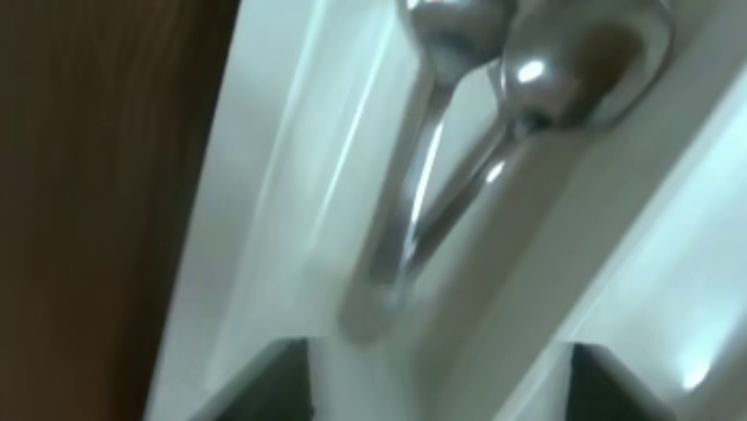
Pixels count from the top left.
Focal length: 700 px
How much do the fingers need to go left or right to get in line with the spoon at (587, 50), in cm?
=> Around 4.3cm to the right.
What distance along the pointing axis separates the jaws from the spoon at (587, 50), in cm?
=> About 11.0cm.
